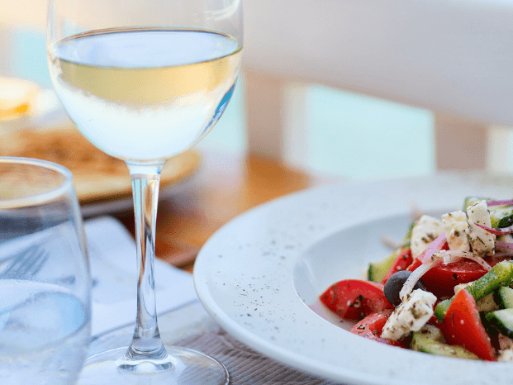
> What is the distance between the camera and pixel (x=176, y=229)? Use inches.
28.3 in
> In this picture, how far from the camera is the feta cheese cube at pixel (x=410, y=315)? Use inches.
18.3 in
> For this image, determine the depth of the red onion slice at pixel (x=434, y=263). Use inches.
19.9 in
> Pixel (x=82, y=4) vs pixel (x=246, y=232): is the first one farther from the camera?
no
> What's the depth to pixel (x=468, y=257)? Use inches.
19.9 in
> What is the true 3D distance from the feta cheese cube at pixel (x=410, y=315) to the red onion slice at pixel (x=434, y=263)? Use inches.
2.0 in
